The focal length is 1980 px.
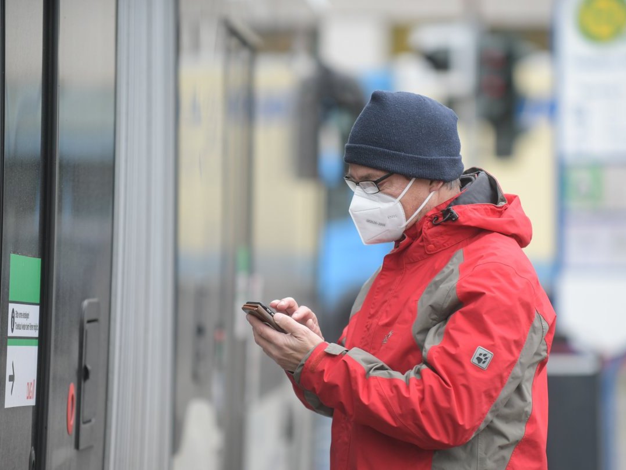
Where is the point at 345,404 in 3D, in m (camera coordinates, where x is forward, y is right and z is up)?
(3.94, 0.06, -0.34)

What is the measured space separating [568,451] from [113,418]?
519 cm

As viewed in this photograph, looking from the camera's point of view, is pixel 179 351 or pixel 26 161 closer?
pixel 26 161

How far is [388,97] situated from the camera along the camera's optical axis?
426 cm

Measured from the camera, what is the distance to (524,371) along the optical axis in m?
3.90

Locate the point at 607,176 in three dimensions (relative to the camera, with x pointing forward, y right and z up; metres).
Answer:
(13.69, 2.03, 0.40)

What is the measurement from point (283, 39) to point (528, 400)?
6610mm

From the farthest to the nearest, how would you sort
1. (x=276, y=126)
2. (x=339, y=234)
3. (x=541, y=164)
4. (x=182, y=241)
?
(x=541, y=164)
(x=339, y=234)
(x=276, y=126)
(x=182, y=241)

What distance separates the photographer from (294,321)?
13.6 ft

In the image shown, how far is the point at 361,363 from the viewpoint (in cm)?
396

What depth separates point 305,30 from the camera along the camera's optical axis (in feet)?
38.1

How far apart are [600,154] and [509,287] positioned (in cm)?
997

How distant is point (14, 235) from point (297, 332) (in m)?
0.62

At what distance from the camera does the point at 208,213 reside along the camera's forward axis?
283 inches

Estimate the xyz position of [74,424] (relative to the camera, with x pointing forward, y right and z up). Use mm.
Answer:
(4765, -575, -455)

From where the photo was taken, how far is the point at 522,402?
3987mm

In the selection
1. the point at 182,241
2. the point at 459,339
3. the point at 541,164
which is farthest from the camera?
the point at 541,164

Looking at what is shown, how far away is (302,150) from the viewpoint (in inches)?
453

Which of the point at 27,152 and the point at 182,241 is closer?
the point at 27,152

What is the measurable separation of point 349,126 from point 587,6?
1.88 m

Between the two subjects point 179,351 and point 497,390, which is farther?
point 179,351

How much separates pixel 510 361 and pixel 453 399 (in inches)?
5.6

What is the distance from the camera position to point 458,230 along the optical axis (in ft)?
13.7
